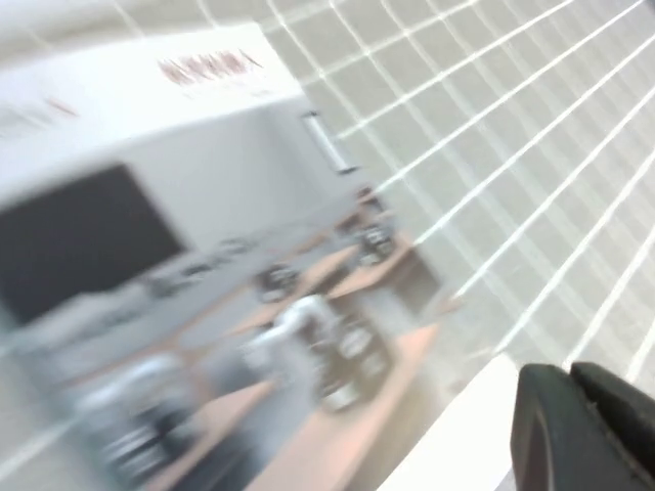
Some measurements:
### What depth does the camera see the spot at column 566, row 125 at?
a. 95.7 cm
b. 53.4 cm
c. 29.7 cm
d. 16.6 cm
b. 53.4 cm

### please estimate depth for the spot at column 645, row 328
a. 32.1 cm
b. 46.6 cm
b. 46.6 cm

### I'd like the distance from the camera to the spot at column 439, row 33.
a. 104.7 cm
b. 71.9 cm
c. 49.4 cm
c. 49.4 cm

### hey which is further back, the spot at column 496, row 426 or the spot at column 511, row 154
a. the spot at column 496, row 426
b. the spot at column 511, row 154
b. the spot at column 511, row 154

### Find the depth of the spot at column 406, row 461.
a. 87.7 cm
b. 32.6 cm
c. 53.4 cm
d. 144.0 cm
b. 32.6 cm

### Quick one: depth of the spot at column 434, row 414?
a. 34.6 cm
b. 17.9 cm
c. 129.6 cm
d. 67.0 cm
a. 34.6 cm

